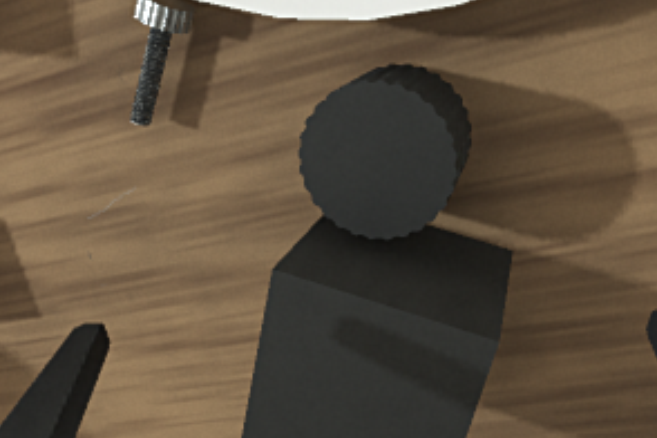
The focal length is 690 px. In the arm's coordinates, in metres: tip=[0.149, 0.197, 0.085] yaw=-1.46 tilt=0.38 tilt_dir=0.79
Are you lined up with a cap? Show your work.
Cap: pixel (385, 150)
Where the gripper would land: (434, 214)
Error right in the picture ≈ -0.006 m
Error up in the picture ≈ 0.026 m
Picture right, in the arm's axes = (cos(yaw), sin(yaw)) = (cos(-1.46), sin(-1.46)) = (0.111, -0.994)
Picture up, in the arm's axes = (-sin(yaw), cos(yaw)) = (0.994, 0.111)
Move = error right * picture right + error up * picture up = -0.006 * (0.111, -0.994) + 0.026 * (0.994, 0.111) = (0.025, 0.009) m
Target = tip + move = (0.149, 0.197) + (0.025, 0.009) = (0.174, 0.206) m
Length of the move = sqrt(0.025^2 + 0.009^2) = 0.027 m
Lined up (within 0.02 m)? 0.027 >= 0.02, so no
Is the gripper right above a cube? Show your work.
Cube: pixel (376, 358)
Where the gripper would land: (434, 214)
Error right in the picture ≈ -0.004 m
Error up in the picture ≈ -0.016 m
Picture right, in the arm's axes = (cos(yaw), sin(yaw)) = (cos(-1.46), sin(-1.46)) = (0.111, -0.994)
Picture up, in the arm's axes = (-sin(yaw), cos(yaw)) = (0.994, 0.111)
Move = error right * picture right + error up * picture up = -0.004 * (0.111, -0.994) + (-0.016) * (0.994, 0.111) = (-0.016, 0.002) m
Target = tip + move = (0.149, 0.197) + (-0.016, 0.002) = (0.133, 0.199) m
Length of the move = sqrt((-0.016)^2 + 0.002^2) = 0.016 m
Lined up (within 0.02 m)? 0.016 < 0.02, so yes
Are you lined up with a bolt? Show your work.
Bolt: pixel (164, 23)
Where the gripper would land: (434, 214)
Error right in the picture ≈ -0.068 m
Error up in the picture ≈ 0.053 m
Picture right, in the arm's axes = (cos(yaw), sin(yaw)) = (cos(-1.46), sin(-1.46)) = (0.111, -0.994)
Picture up, in the arm's axes = (-sin(yaw), cos(yaw)) = (0.994, 0.111)
Move = error right * picture right + error up * picture up = -0.068 * (0.111, -0.994) + 0.053 * (0.994, 0.111) = (0.045, 0.073) m
Target = tip + move = (0.149, 0.197) + (0.045, 0.073) = (0.194, 0.270) m
Length of the move = sqrt(0.045^2 + 0.073^2) = 0.086 m
Lined up (within 0.02 m)? 0.086 >= 0.02, so no
